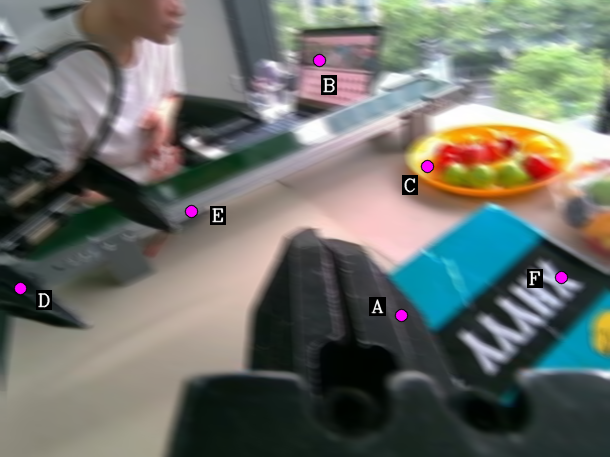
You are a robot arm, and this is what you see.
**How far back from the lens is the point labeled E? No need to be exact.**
0.50 m.

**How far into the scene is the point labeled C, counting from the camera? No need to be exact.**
0.57 m.

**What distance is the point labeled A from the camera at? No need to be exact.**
0.07 m.

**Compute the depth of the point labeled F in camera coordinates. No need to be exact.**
0.22 m.

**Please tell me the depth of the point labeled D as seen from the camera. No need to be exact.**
0.20 m.

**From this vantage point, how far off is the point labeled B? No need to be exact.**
1.17 m.

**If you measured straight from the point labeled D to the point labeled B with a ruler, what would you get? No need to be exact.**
1.12 m.

